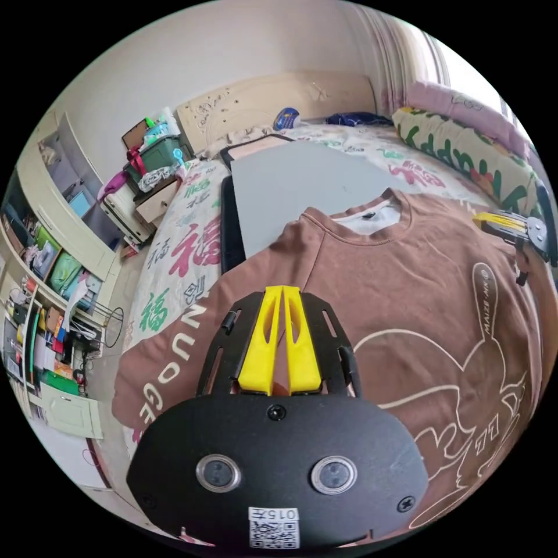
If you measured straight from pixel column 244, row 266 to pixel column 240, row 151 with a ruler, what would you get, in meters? 1.345 meters
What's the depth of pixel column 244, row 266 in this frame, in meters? 0.330 meters
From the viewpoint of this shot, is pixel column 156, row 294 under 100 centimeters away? yes
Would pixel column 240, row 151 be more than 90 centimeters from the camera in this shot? yes
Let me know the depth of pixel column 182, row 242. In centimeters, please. 52.5 centimeters
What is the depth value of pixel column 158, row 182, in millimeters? 1231 millimeters
